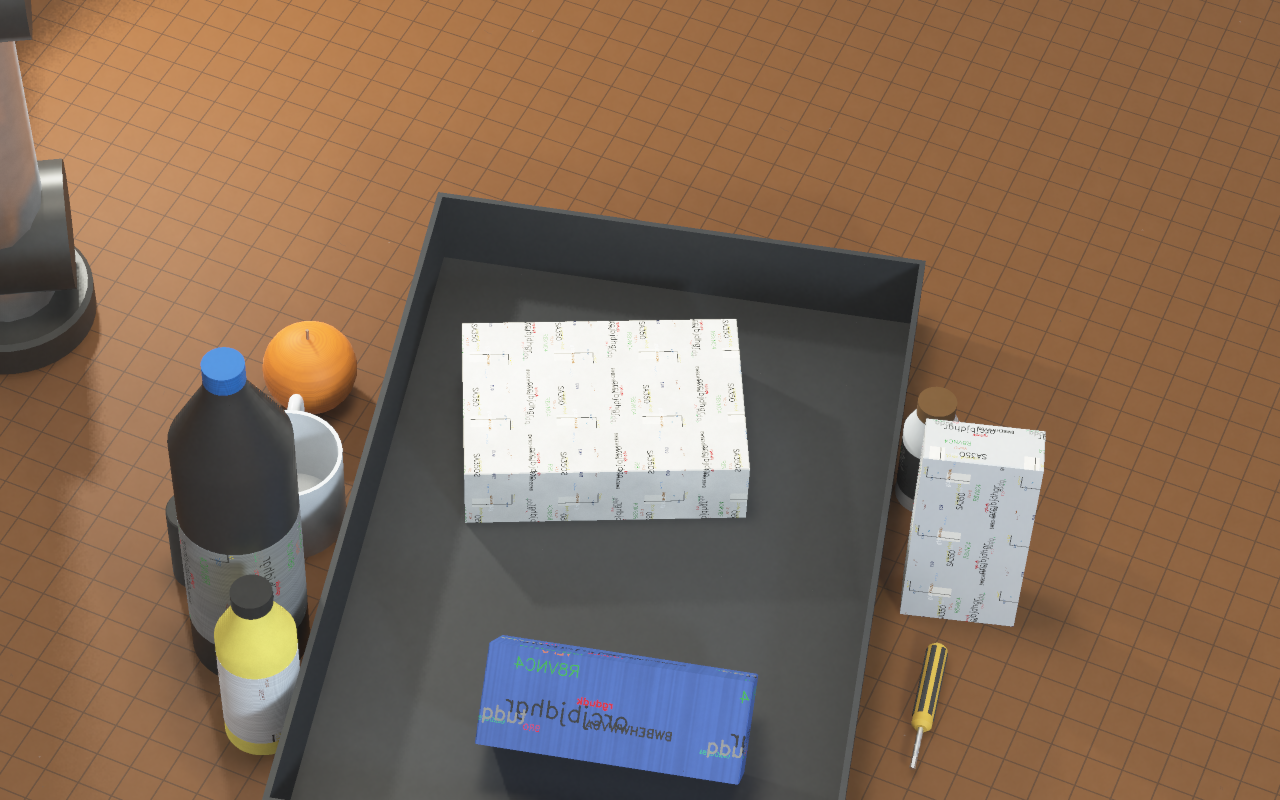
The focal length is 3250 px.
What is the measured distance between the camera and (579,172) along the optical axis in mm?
2769

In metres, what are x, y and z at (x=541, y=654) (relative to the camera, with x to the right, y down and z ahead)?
(-0.070, 0.182, 2.317)

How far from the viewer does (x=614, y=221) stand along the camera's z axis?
2631 millimetres

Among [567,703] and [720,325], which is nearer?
[567,703]

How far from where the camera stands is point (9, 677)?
2.41 meters

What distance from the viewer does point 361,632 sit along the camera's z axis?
244.6cm

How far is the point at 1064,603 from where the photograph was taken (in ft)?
8.16

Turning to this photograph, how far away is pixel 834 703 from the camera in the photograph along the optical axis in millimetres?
2416

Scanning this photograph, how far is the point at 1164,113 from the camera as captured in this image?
2.84 meters

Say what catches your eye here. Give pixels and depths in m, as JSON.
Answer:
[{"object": "box", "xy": [616, 709], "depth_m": 2.313}]

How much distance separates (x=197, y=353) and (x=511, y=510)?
1.016 feet

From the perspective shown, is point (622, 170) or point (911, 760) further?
point (622, 170)

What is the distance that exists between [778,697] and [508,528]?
257 mm

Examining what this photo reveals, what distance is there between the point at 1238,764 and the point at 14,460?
38.18 inches

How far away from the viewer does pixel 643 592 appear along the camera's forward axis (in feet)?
8.13

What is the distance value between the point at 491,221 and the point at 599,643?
0.40m

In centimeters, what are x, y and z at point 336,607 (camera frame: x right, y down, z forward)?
(-22.6, 15.5, 242.4)

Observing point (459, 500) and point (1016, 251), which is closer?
point (459, 500)
